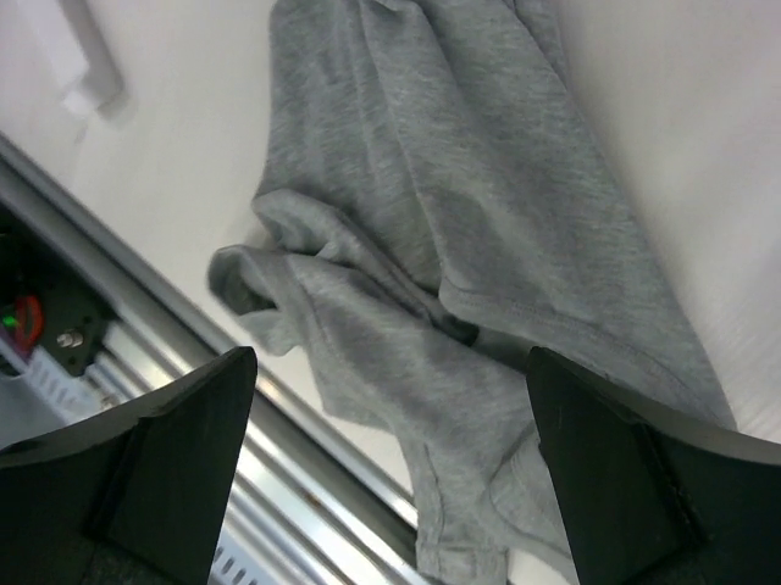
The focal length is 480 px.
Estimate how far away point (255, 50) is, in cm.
26.0
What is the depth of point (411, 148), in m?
0.204
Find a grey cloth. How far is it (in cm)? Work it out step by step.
Pixel: (441, 201)
Edge pixels: (304, 346), (625, 202)
Size in pixels = sqrt((625 - 304)^2 + (346 - 202)^2) = 352 px
Real size ≈ 15.4 cm
Depth = focal length * real size / size in pixels = 480 * 15.4 / 352 = 21.0 cm
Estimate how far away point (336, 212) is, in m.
0.226
